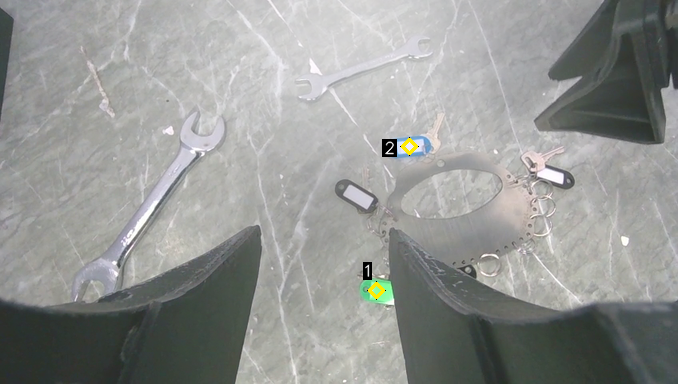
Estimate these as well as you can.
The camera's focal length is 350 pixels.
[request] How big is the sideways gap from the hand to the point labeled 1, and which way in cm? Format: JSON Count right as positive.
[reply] {"right_cm": 4}
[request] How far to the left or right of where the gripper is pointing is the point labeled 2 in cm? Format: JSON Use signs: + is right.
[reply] {"right_cm": 8}
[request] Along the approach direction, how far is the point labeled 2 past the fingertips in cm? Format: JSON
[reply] {"value_cm": 20}
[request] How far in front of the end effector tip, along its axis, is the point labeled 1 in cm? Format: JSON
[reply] {"value_cm": 6}
